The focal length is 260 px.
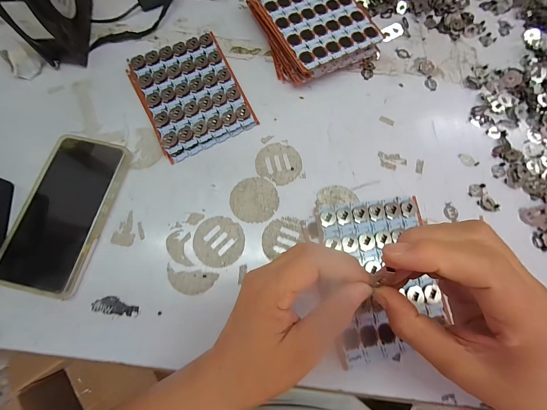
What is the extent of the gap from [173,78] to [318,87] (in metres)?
0.186

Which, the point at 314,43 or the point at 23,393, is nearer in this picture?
the point at 314,43

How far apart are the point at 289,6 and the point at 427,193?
0.950 ft

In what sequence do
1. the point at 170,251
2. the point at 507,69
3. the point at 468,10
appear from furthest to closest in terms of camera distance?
the point at 468,10, the point at 507,69, the point at 170,251

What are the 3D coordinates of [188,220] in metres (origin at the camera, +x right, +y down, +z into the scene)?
(-0.093, 0.017, 0.284)

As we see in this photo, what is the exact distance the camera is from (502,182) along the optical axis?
0.305m

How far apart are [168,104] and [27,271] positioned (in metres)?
0.263

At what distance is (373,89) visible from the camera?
0.343 m

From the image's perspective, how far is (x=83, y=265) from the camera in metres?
0.259

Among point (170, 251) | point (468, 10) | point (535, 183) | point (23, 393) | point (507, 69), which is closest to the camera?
point (170, 251)

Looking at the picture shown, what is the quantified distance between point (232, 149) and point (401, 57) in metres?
0.274

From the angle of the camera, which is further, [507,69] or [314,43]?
[507,69]

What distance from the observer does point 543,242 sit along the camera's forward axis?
28.4 centimetres

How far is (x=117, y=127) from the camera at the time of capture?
31.4 cm

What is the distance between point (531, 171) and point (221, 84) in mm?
391

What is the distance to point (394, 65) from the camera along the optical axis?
0.356 meters

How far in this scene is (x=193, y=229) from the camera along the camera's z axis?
281 millimetres

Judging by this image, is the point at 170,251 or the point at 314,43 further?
the point at 314,43

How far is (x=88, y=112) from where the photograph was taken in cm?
32.2

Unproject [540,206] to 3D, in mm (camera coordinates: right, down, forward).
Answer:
(306, 2, 296)

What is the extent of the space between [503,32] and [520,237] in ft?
1.016

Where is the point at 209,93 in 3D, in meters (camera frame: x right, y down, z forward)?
(-0.080, -0.140, 0.321)

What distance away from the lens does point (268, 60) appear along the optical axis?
0.353m
